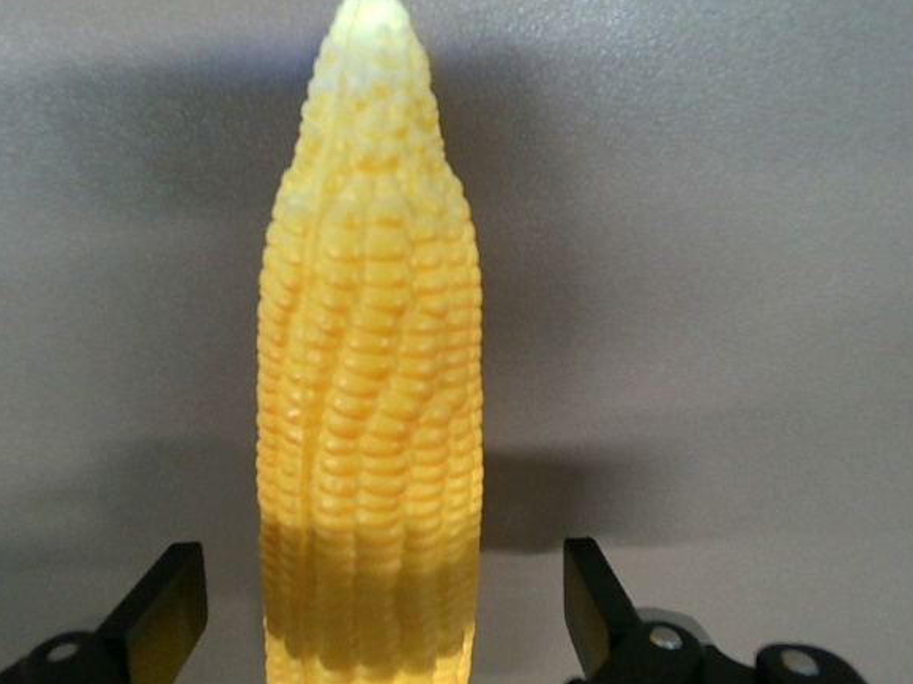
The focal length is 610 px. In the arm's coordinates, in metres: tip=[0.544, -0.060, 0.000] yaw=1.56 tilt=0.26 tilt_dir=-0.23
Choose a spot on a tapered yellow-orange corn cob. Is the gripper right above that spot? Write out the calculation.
Tapered yellow-orange corn cob: pixel (368, 311)
Going straight down, the gripper lands at: (386, 547)
Error right in the picture ~ 0.003 m
Error up in the picture ~ 0.079 m
Picture right, in the arm's axes = (cos(yaw), sin(yaw)) = (cos(1.56), sin(1.56)) = (0.011, 1.000)
Picture up, in the arm's axes = (-sin(yaw), cos(yaw)) = (-1.000, 0.011)
Move = error right * picture right + error up * picture up = 0.003 * (0.011, 1.000) + 0.079 * (-1.000, 0.011) = (-0.079, 0.004) m
Target = tip + move = (0.544, -0.060) + (-0.079, 0.004) = (0.465, -0.056) m
Distance to move = sqrt((-0.079)**2 + 0.004**2) = 0.079 m
Lined up (within 0.02 m)? 0.079 >= 0.02, so no
